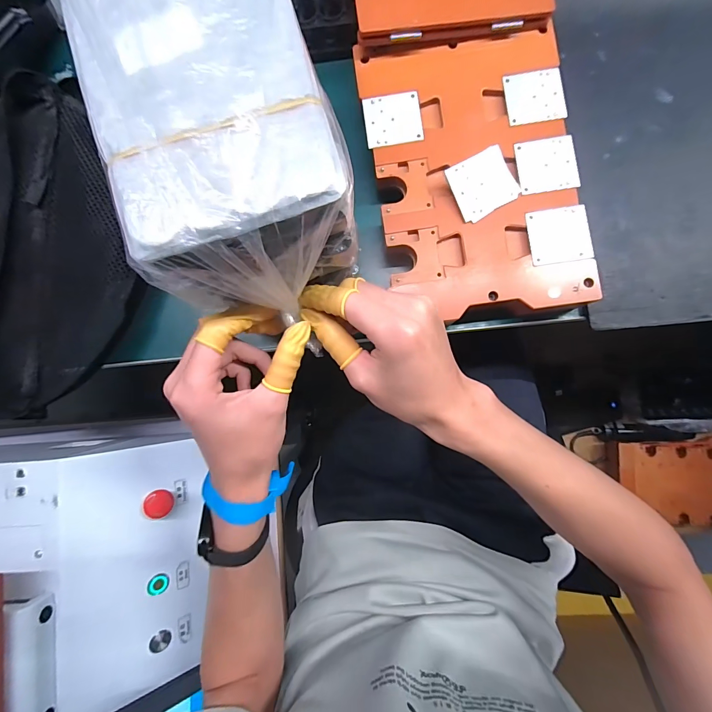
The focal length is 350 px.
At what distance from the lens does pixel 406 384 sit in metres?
0.225

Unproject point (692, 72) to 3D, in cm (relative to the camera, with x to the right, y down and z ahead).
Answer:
(30.1, -25.3, 31.8)

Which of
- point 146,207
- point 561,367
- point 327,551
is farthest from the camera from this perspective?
point 561,367

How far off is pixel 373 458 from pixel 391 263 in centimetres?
26.4

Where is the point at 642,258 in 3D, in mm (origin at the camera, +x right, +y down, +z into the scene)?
(251, -85, 312)

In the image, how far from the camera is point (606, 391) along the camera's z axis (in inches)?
31.98

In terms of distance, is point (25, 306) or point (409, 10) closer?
point (409, 10)

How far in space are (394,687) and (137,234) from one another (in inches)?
13.90

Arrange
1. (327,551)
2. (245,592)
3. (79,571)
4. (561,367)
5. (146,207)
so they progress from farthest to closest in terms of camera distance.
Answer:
(561,367)
(327,551)
(79,571)
(245,592)
(146,207)

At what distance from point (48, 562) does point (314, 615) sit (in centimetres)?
27.4

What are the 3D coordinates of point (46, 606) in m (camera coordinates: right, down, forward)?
(-0.288, 0.233, 0.325)

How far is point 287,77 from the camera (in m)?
0.158

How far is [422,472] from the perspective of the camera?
1.488ft

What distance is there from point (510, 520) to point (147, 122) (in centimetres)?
49.2

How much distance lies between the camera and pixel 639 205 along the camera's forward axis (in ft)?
1.028

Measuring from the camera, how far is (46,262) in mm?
321

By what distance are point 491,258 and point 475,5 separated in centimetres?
20.6

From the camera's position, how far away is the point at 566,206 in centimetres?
29.0

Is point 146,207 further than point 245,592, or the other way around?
point 245,592

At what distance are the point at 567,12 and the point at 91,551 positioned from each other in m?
0.694

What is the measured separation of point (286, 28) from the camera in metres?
0.158

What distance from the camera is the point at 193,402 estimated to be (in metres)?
0.210
